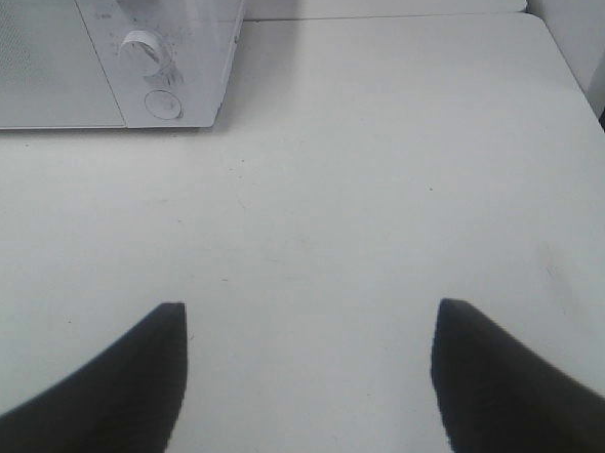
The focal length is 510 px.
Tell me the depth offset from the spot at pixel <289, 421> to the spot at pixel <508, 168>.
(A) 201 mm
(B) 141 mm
(B) 141 mm
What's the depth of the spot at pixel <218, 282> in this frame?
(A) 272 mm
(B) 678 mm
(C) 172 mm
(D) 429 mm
(D) 429 mm
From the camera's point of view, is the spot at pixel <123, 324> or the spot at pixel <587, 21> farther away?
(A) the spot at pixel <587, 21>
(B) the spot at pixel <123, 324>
(A) the spot at pixel <587, 21>
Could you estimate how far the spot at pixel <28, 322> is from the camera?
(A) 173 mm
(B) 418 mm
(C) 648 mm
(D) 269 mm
(B) 418 mm
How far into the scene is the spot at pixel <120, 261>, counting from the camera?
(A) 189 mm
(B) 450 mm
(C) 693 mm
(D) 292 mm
(B) 450 mm
